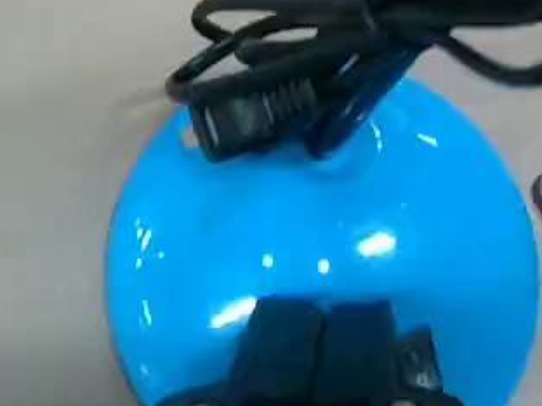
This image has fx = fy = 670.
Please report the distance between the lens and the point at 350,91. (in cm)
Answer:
15.5 centimetres
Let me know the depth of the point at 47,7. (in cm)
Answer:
22.7 centimetres
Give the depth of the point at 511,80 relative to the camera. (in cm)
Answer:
9.0 centimetres
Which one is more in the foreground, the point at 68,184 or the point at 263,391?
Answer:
The point at 263,391
